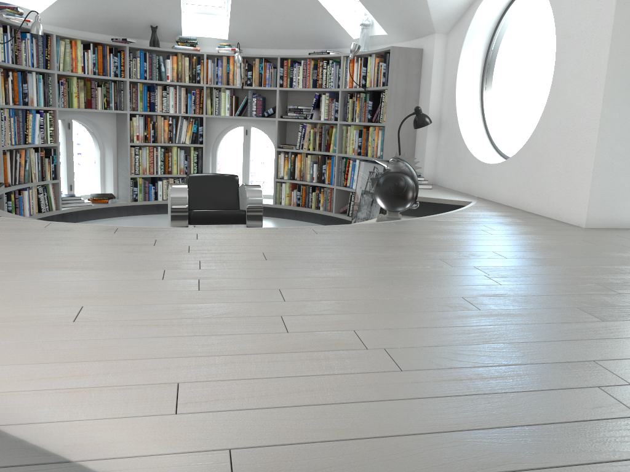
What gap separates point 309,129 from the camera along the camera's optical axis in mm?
6790

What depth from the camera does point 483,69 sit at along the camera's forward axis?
5.17 metres

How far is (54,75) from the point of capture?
5.73m

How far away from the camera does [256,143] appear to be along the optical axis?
103 feet

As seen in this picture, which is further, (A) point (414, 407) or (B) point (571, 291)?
(B) point (571, 291)

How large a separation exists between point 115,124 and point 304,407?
20.9 feet

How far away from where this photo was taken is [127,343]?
139 cm

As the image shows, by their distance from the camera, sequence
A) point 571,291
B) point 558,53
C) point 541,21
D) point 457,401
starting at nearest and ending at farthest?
1. point 457,401
2. point 571,291
3. point 558,53
4. point 541,21

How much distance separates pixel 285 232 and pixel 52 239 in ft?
3.62

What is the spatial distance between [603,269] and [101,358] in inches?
82.3

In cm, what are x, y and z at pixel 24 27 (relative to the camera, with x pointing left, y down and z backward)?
(280, -186, -526)

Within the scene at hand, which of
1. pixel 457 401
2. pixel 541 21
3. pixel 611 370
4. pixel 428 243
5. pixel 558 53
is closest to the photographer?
pixel 457 401

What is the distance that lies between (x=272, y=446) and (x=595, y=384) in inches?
31.7

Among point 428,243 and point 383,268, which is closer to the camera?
point 383,268

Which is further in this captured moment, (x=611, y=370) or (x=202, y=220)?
(x=202, y=220)

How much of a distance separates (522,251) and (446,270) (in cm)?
65

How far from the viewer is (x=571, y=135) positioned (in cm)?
355

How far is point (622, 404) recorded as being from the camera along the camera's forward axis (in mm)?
1205

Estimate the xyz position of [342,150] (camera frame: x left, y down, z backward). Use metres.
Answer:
(-0.33, -0.82, -6.53)

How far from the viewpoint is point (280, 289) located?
1.89m

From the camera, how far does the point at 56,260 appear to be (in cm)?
212

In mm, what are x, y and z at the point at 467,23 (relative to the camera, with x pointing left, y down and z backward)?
(-1382, -1781, -4949)

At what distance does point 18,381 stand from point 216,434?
1.58ft
